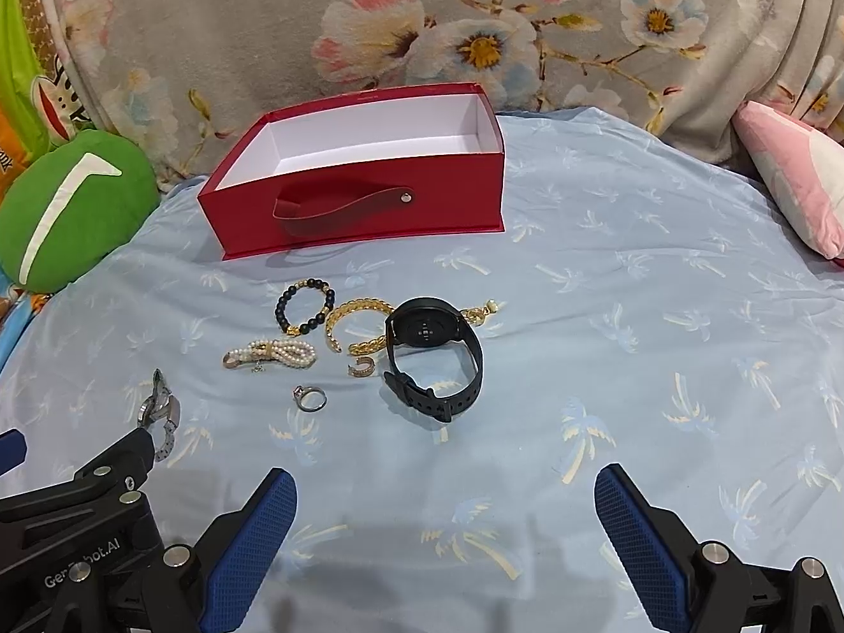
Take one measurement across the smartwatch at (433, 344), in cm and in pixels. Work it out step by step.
Physical span ≈ 7.8 cm
Opposite edges: (431, 416), (435, 298)
Span in pixels = sqrt((435 - 431)^2 + (416 - 298)^2) = 118 px
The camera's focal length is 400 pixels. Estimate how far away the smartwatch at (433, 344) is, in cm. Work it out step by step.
Distance = focal length * physical span / span in pixels = 400 * 7.8 / 118 = 26.4 cm
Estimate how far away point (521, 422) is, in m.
0.243
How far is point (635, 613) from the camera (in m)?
0.158
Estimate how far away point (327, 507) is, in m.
0.209
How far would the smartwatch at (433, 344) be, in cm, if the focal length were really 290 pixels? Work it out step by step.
Distance = focal length * physical span / span in pixels = 290 * 7.8 / 118 = 19.2 cm
